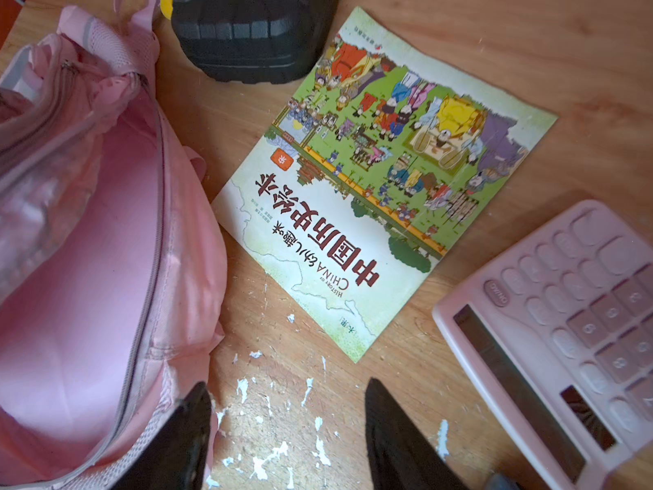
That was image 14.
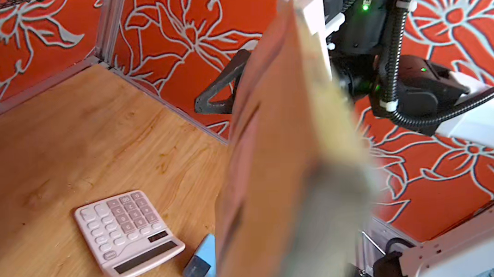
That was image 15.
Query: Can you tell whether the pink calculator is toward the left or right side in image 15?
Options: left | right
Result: left
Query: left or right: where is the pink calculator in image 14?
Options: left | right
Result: right
